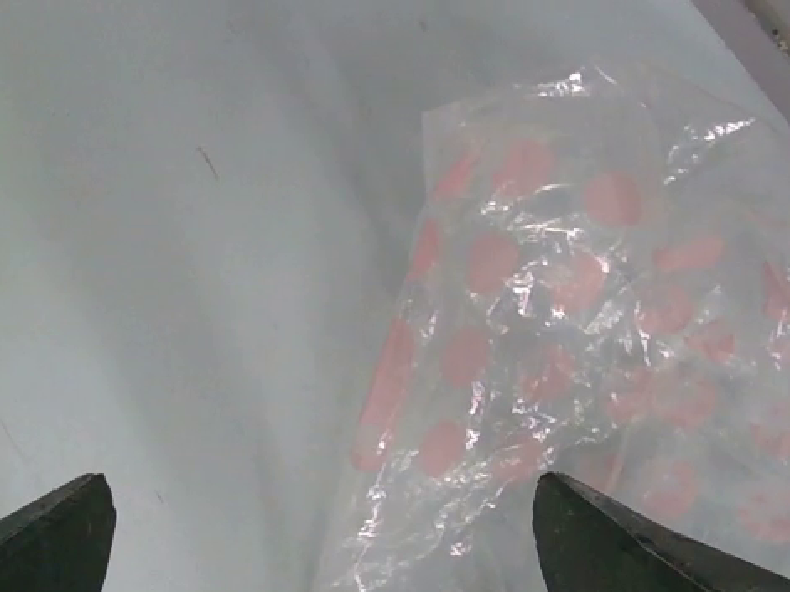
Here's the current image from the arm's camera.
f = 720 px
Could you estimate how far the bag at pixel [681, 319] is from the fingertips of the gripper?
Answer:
24.3 centimeters
